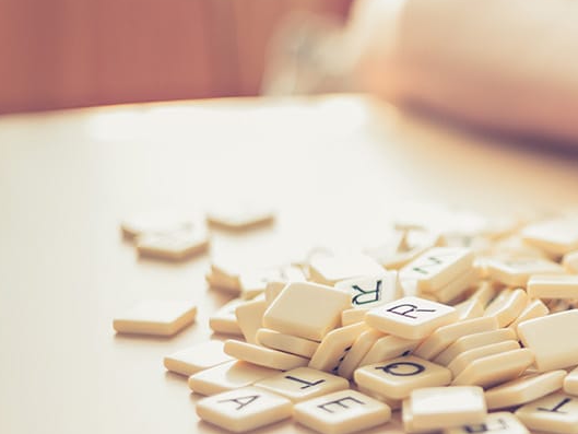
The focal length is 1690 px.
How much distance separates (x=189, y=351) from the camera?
58 cm

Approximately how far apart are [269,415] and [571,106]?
46 centimetres

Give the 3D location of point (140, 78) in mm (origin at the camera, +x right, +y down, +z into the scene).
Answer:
(-197, -183, 2221)

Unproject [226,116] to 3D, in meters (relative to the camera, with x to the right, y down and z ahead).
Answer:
(-0.04, -0.06, 1.01)

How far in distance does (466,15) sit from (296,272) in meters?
0.40

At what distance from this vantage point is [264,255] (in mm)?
729

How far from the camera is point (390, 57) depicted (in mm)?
1050

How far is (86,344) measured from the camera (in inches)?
23.5

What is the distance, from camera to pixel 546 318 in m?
0.58

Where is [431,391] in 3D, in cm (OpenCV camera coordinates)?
(4, 5, 54)

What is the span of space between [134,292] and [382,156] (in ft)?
0.96

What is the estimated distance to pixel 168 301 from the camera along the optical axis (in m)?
0.64

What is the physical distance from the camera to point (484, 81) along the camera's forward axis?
0.98 metres

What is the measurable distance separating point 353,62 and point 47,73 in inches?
43.4

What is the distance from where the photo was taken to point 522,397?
0.54m

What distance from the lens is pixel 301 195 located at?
2.75 ft
